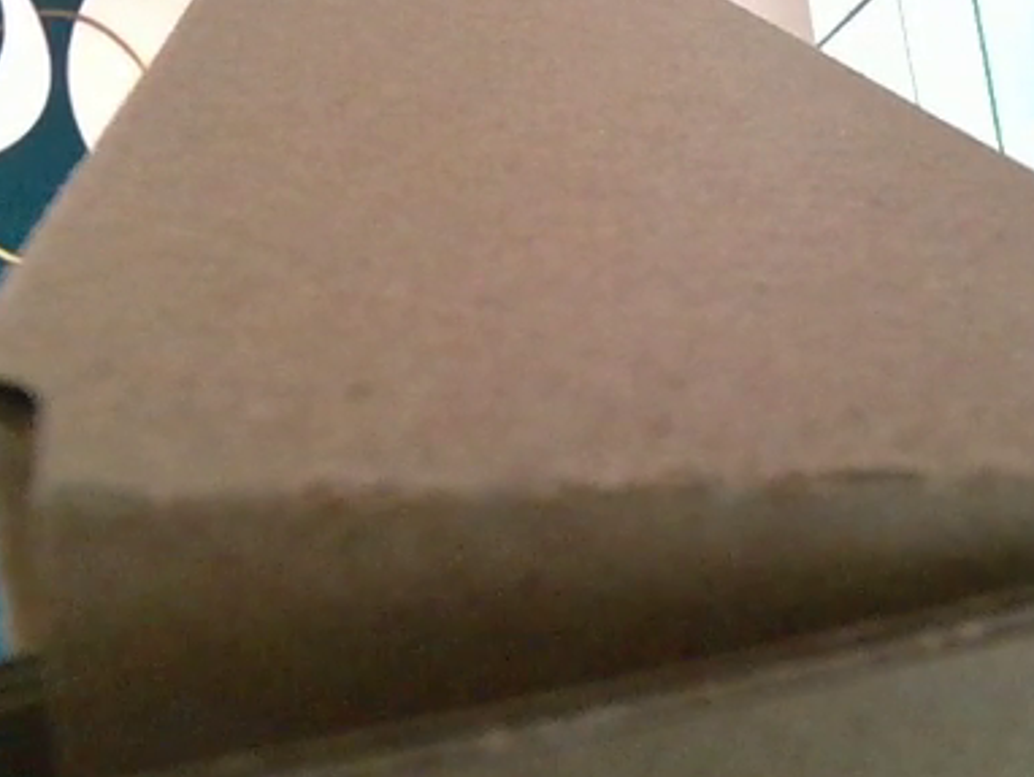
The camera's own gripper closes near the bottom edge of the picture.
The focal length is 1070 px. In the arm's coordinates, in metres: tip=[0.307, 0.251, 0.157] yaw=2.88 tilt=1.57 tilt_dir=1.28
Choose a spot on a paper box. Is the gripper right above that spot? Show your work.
Paper box: pixel (632, 531)
Where the gripper would land: right of the image
Error right in the image ≈ -0.042 m
Error up in the image ≈ 0.028 m
Image right, in the arm's axes = (cos(yaw), sin(yaw)) = (cos(2.88), sin(2.88)) = (-0.966, 0.259)
Image up, in the arm's axes = (-sin(yaw), cos(yaw)) = (-0.259, -0.966)
Move = error right × image right + error up × image up = -0.042 × (-0.966, 0.259) + 0.028 × (-0.259, -0.966) = (0.033, -0.038) m
New position = tip + move = (0.307, 0.251) + (0.033, -0.038) = (0.340, 0.213) m
Distance to move = √(0.033² + (-0.038)²) = 0.050 m
Lined up (within 0.02 m)? 0.050 ≥ 0.02, so no
